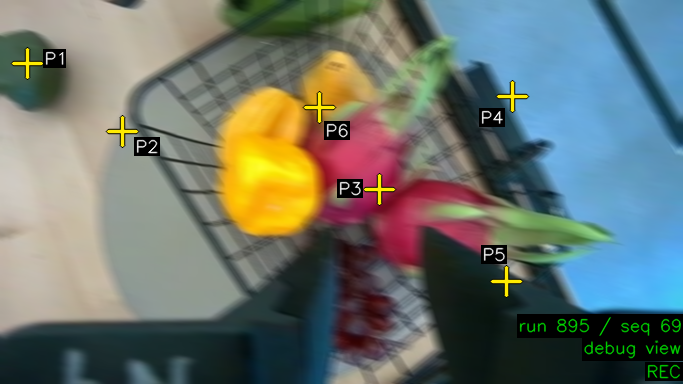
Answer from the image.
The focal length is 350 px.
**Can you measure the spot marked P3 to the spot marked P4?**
1.133 meters

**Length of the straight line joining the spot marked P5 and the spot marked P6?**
0.278 meters

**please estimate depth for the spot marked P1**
0.323 meters

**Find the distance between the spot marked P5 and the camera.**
0.071 meters

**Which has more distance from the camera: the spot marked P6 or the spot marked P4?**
The spot marked P4

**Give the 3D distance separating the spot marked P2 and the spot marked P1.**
0.097 meters

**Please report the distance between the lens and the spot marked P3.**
0.288 meters

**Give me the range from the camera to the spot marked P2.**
0.354 meters

